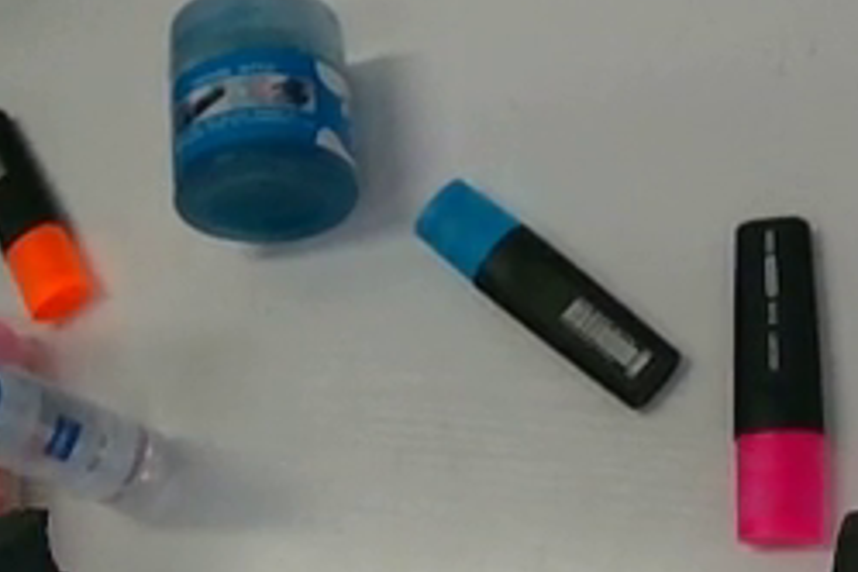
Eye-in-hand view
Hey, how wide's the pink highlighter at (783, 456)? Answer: Looks like 1.0 in.
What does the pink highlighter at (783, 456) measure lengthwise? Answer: It comes to about 4.1 in.
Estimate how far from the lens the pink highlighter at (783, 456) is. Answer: It's 15.9 in away.
